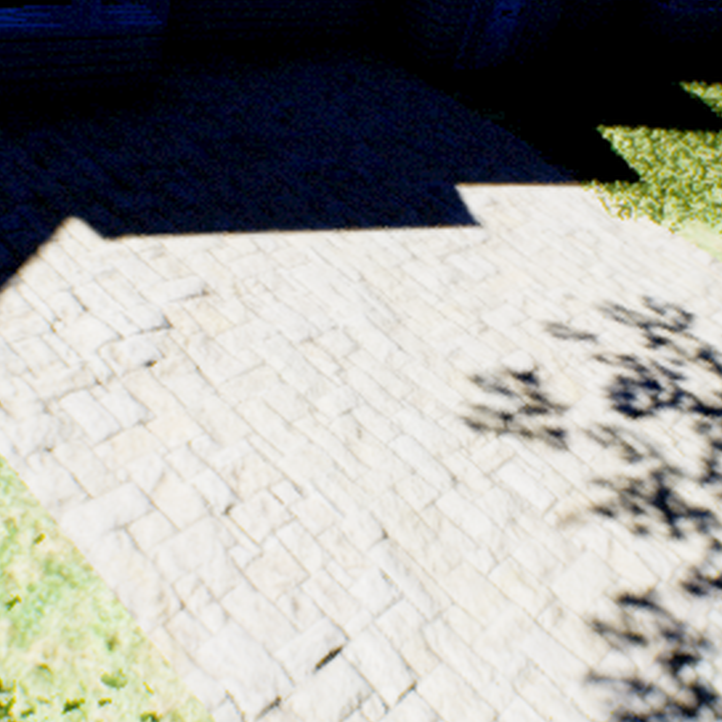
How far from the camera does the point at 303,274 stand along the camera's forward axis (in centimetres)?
893

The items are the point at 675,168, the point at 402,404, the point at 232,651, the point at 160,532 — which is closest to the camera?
the point at 232,651

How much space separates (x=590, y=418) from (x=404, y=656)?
3.56 metres

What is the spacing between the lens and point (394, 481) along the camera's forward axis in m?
6.98

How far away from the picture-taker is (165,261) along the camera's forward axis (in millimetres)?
8428

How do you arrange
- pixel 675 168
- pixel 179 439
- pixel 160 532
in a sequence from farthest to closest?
pixel 675 168 → pixel 179 439 → pixel 160 532

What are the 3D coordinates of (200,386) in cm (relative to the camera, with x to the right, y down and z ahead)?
(-134, 19, 721)

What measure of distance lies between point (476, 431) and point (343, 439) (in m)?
1.31

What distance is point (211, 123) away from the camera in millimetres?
11066

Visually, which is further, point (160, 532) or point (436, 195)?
point (436, 195)

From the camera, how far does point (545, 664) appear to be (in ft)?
19.8

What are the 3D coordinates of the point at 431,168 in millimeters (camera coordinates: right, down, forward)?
(1002, -2766, 11915)

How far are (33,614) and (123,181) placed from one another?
212 inches

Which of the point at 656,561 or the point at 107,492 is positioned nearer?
the point at 107,492

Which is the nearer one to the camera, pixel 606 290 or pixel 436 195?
pixel 606 290

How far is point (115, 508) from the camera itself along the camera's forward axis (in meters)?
6.04

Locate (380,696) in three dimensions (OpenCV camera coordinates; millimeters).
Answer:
(129, 2094, 5505)

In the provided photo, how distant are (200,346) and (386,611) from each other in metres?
2.93

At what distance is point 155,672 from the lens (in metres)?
5.23

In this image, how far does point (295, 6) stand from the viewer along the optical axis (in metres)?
13.5

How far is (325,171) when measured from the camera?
10.9 m

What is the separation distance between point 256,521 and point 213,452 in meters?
0.71

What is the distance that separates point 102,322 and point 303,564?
114 inches
